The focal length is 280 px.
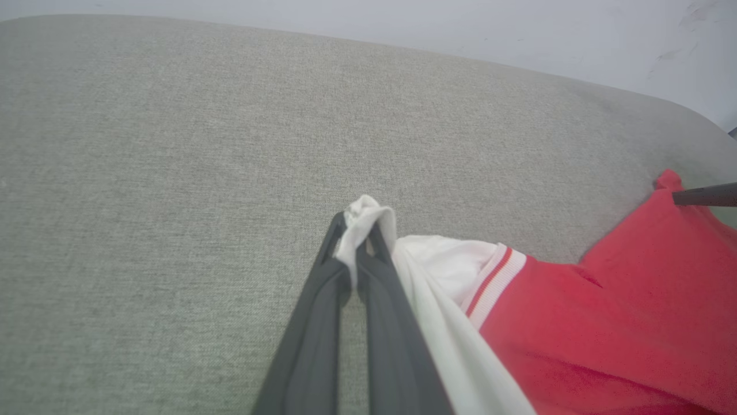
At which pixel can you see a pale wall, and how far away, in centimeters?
(403, 22), 50.6 centimeters

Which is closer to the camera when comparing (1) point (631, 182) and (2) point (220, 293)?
(2) point (220, 293)

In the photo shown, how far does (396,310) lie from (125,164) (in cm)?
20.0

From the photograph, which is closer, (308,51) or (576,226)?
(576,226)

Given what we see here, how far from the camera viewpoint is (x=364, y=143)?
22.3 cm

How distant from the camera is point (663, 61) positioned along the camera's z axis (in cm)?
60.2

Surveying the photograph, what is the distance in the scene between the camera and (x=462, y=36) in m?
0.532

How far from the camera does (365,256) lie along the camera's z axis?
3.13 inches

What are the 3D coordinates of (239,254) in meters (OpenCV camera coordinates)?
(-0.070, 0.031, 0.155)

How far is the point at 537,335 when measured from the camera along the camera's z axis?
0.146 m

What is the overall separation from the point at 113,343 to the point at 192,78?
210 mm

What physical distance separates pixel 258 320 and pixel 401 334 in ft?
0.340

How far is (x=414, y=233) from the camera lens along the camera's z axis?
0.183 meters

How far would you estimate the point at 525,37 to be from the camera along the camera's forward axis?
54.3cm

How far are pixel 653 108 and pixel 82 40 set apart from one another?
714 mm

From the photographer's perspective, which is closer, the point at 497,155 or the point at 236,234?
the point at 236,234

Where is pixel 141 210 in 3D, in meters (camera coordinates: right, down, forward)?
(-0.129, 0.008, 0.159)

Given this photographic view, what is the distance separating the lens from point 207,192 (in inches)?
6.84

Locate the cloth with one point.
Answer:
[362,217]
